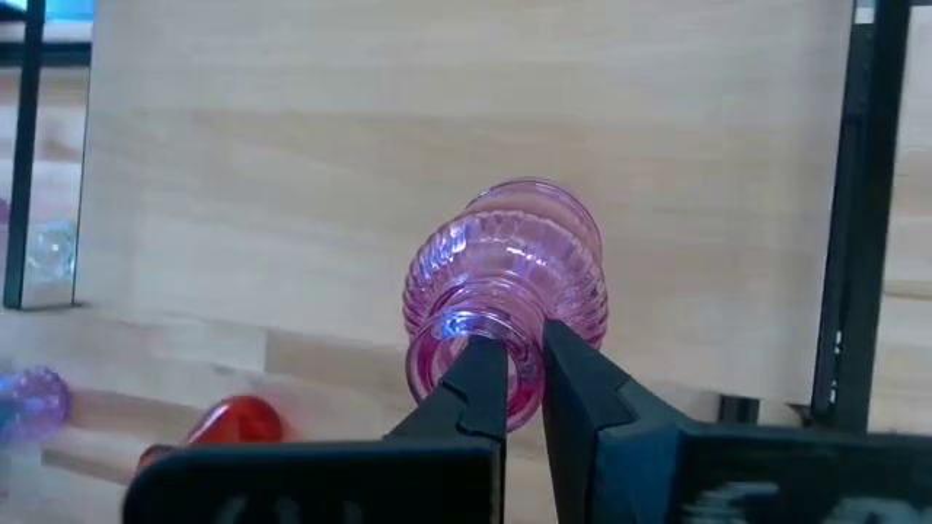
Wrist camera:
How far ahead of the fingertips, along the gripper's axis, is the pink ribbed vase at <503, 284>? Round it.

1 cm

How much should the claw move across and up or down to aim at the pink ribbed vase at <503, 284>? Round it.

Left 0 cm, up 1 cm

